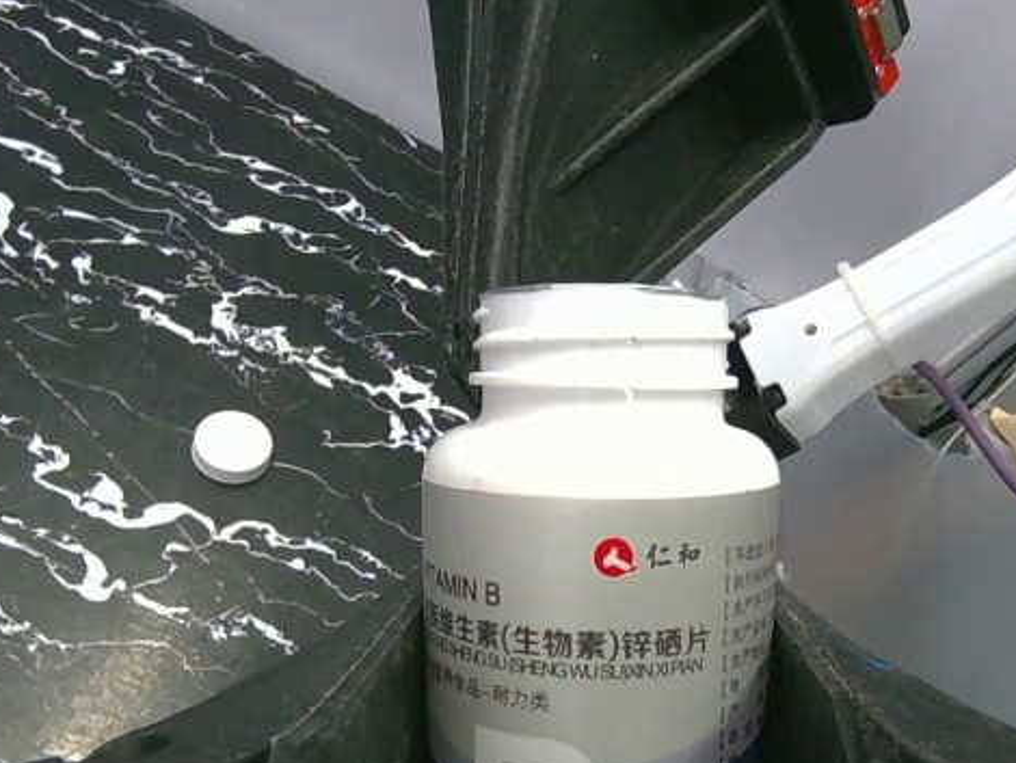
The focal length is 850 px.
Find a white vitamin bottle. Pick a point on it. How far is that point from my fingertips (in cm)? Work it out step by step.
Where the fingertips would meet: at (598, 592), depth ~ 14.9 cm
White vitamin bottle: at (604, 515), depth ~ 9.9 cm
Ahead = object depth - fingertip depth = 9.9 - 14.9 = -5.0 cm
Right of the fingertips ~ 0.1 cm
Down from the fingertips ~ -1.5 cm
Total distance = sqrt(ahead**2 + right**2 + down**2) = sqrt((-5.0)**2 + 0.1**2 + (-1.5)**2) = 5.2 cm
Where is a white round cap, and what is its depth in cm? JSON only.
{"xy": [232, 444], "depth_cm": 45.3}
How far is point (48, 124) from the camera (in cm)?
52.1
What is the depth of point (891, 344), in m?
0.431
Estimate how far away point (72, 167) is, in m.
0.512
